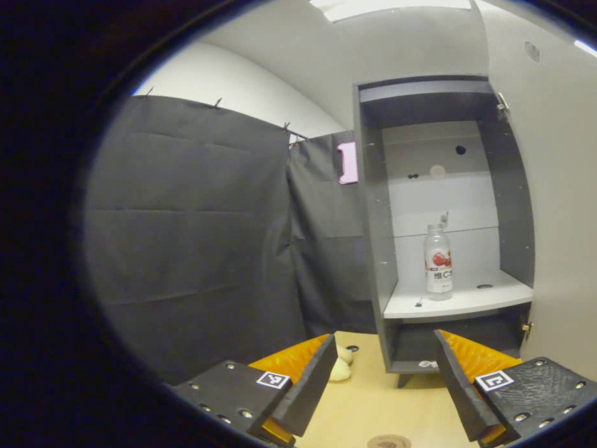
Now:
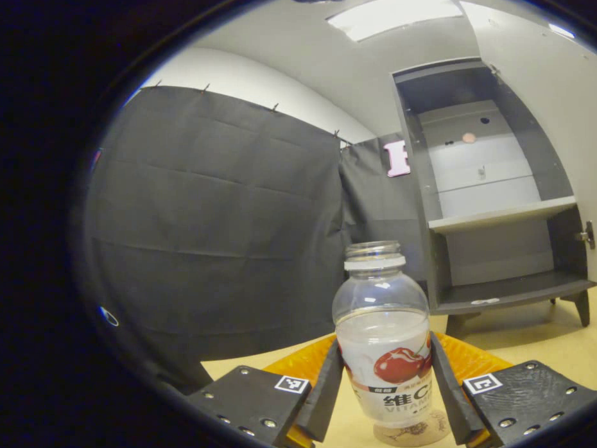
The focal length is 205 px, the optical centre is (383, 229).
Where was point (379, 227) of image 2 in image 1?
[328, 246]
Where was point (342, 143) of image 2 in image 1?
[292, 137]
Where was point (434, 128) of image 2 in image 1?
[399, 151]
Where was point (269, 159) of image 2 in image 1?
[209, 173]
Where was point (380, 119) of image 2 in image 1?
[336, 101]
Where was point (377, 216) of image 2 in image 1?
[326, 232]
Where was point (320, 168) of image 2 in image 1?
[265, 173]
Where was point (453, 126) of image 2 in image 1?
[422, 153]
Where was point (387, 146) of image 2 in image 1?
[341, 146]
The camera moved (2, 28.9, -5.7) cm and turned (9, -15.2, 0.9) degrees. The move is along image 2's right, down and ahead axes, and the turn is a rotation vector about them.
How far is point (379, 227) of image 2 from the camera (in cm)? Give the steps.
Same point in image 1: (328, 246)
Lens distortion: small
Corrected for the turn = (328, 246) rotated by (-9, 15.2, -0.9) degrees = (384, 279)
Disparity in y = 279 − 227 = 52 px
Pixels from centre = 279 − 229 = 50 px
Depth = (focal length × move down − pixels from centre × move ahead) / disparity = (205 × 28.9 − 50 × (-5.7)) / 52 = (5924.5 − (-285)) / 52 = 6209.5 / 52 = 119.4 cm
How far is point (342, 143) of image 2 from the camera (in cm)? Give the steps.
Same point in image 1: (292, 137)
Lens distortion: too large to triangulate
Depth by eye ≈ 167.7 cm
